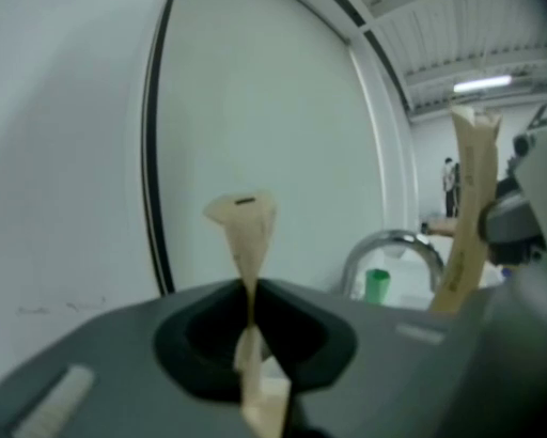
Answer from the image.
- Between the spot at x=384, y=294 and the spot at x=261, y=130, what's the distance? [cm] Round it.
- approx. 53 cm
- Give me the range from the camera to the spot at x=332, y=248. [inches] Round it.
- approx. 25 in
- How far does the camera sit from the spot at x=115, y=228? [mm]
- approx. 193 mm
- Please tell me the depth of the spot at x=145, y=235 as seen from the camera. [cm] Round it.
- approx. 22 cm
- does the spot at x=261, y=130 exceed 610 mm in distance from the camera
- no
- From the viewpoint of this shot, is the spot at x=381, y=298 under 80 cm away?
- yes
